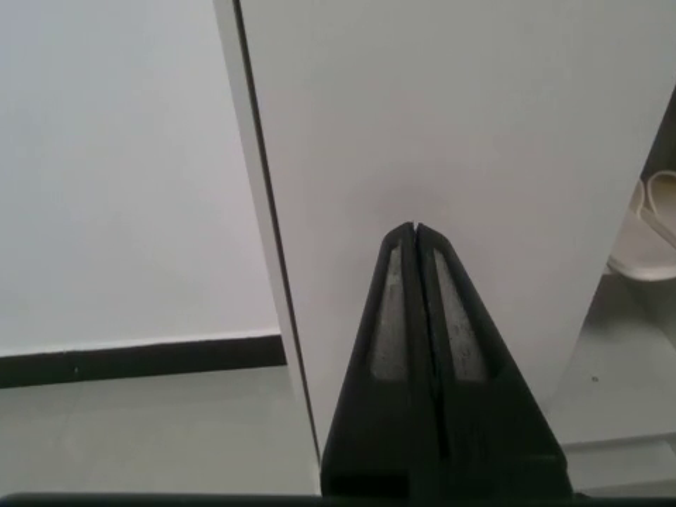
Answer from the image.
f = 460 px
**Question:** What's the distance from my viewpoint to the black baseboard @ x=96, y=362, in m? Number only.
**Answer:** 0.722

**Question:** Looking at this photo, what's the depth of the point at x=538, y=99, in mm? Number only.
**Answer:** 241

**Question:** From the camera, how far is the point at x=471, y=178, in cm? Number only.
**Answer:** 26.8

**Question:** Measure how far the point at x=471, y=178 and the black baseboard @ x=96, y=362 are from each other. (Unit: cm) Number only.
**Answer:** 66.3

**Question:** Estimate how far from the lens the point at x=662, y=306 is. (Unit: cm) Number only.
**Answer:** 57.9

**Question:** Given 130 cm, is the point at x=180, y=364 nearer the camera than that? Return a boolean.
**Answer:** True

